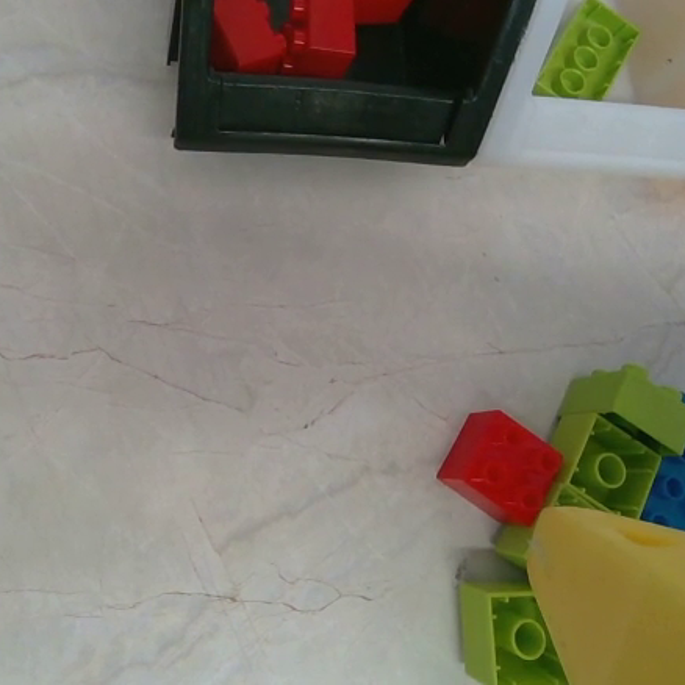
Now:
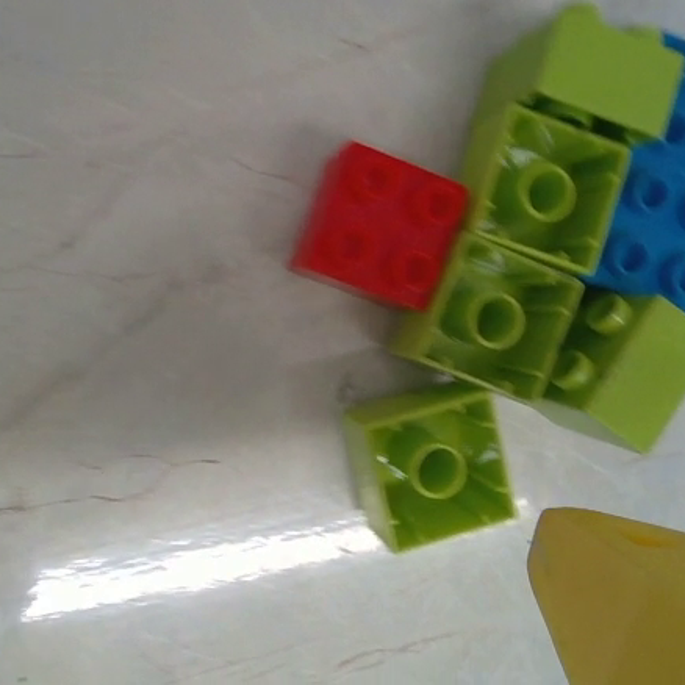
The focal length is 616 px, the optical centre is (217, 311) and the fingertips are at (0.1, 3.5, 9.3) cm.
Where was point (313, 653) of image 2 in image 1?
out of view
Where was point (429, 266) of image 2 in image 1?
[538, 499]
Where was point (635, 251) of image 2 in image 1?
[661, 520]
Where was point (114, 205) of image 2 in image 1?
[339, 409]
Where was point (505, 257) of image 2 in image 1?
[582, 504]
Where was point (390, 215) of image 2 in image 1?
[518, 460]
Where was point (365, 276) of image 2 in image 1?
[498, 495]
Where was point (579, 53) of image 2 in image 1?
[636, 395]
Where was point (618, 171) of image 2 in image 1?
[652, 467]
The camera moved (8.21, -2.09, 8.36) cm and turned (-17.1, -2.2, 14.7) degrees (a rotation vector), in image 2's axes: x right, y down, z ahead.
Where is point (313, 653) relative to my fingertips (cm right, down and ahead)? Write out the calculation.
Same point in image 1: out of view, so can't triangulate
Depth ~ 16.4 cm
Right of the camera = (x - centre x) * depth / focal length = (313 - 217) * 16.4 / 616 = 2.6 cm
Down from the camera = (y - centre y) * depth / focal length = (653 - 311) * 16.4 / 616 = 9.1 cm
From the fingertips = (right, down, depth) - fingertips = (2.6, 9.1, 16.4) - (0.1, 3.5, 9.3) = (2.5, 5.6, 7.1) cm
Would the fingertips close on that exact spot? no
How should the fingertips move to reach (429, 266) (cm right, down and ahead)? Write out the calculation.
Same point in image 1: (538, 499)
Lens distortion: small
Without the rotation = (538, 499) rotated by (17.1, 2.2, -14.7) degrees = (574, 224)
Shift in x = 574 - 429 = 145 px
Pixels from centre = 574 - 217 = 357 px
Depth = (focal length * move right - pixels from centre * move ahead) / shift = (616 * 8.21 - 357 * 8.36) / 145 = (5057.36 - 2984.52) / 145 = 2072.84 / 145 = 14.3 cm
Right of the camera = (x - centre x) * depth / focal length = (429 - 217) * 14.3 / 616 = 4.9 cm
Down from the camera = (y - centre y) * depth / focal length = (266 - 311) * 14.3 / 616 = -1.0 cm
From the fingertips = (right, down, depth) - fingertips = (4.9, -1.0, 14.3) - (0.1, 3.5, 9.3) = (4.8, -4.5, 5.0) cm
Would the fingertips close on that exact spot? no
